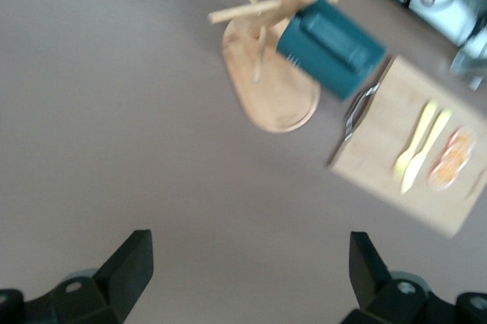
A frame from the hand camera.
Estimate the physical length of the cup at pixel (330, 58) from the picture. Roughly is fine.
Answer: 9 cm.
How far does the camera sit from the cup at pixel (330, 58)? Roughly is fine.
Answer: 33 cm.
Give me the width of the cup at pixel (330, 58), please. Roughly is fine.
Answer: 7 cm.
